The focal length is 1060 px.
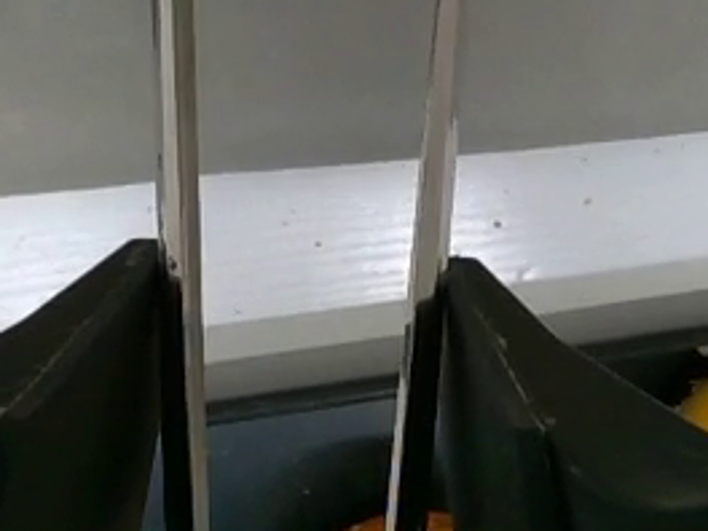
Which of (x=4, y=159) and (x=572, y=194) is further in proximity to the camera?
(x=572, y=194)

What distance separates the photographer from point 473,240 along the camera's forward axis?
0.329m

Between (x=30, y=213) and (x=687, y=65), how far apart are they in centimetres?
19.5

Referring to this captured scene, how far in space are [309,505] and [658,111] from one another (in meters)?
0.168

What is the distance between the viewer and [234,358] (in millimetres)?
326

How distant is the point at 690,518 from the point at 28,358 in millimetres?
73

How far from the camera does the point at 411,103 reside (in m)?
0.295

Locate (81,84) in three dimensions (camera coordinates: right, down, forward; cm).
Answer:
(-7.1, -4.7, 27.0)

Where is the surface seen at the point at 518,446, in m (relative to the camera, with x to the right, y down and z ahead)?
(0.012, 0.013, 0.081)

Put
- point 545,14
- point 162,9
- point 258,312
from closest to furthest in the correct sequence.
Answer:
1. point 162,9
2. point 545,14
3. point 258,312

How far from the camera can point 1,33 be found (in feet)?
0.851

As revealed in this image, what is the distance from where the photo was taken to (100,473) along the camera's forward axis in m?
0.113

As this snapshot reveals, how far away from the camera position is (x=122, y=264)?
0.448ft

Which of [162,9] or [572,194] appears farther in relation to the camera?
[572,194]

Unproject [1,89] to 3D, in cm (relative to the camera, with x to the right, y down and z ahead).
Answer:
(-9.0, -4.5, 26.5)

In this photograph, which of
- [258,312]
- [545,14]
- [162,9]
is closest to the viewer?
[162,9]

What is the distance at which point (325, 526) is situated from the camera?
1.182 feet

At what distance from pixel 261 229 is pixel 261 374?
4.7cm

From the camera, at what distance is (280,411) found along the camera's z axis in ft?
1.062

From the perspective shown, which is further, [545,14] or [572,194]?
[572,194]

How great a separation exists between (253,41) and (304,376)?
0.353 ft

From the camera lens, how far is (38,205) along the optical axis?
11.42 inches

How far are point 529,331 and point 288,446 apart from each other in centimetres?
24.0
